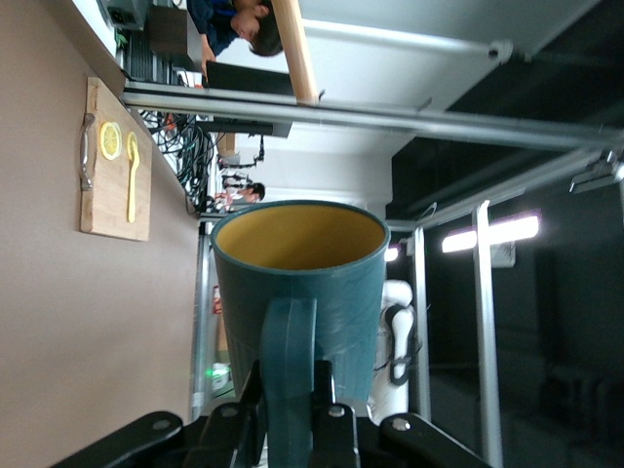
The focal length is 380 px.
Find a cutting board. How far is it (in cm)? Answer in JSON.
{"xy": [104, 202], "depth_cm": 60.4}
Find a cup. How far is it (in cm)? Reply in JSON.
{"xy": [332, 243], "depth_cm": 19.2}
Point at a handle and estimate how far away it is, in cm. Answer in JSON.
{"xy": [287, 346], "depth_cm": 11.7}
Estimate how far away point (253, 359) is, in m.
0.144
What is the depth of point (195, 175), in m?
1.536
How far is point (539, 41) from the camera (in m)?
3.224
